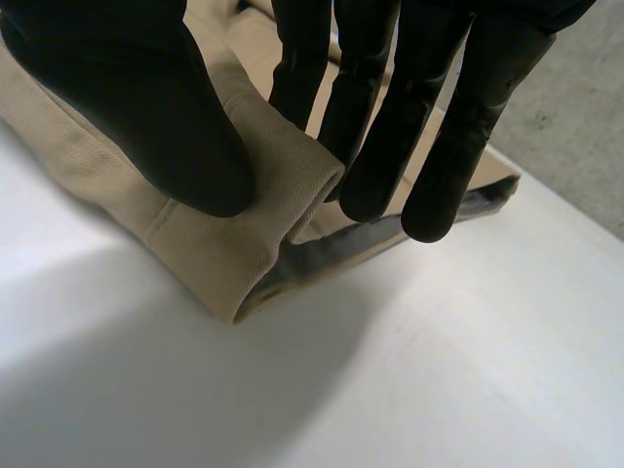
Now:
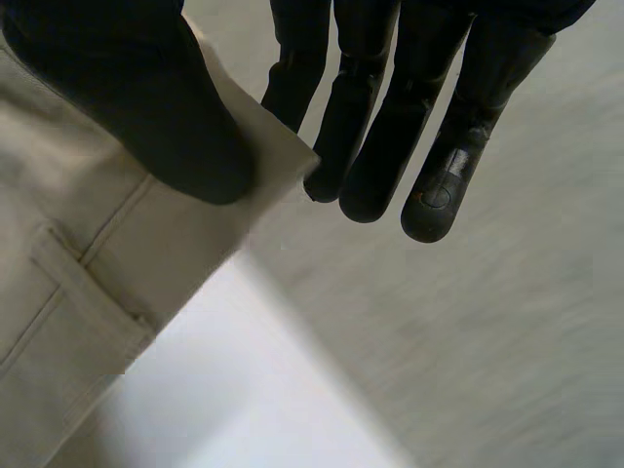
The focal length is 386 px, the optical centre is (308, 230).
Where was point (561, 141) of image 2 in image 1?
out of view
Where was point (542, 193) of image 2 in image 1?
out of view
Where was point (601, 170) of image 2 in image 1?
out of view
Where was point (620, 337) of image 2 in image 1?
out of view
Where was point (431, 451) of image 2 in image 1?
out of view
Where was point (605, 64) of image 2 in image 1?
out of view
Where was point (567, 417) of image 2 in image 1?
out of view
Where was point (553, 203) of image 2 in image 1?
out of view
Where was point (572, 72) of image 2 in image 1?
out of view
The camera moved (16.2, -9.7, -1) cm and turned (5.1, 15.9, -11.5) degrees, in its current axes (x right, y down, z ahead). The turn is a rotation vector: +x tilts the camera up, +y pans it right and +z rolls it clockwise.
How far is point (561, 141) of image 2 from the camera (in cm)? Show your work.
In image 1: out of view, so can't triangulate
Depth ≈ 55.4 cm
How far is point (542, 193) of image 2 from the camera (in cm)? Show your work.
In image 1: out of view, so can't triangulate
Depth ≈ 56.8 cm
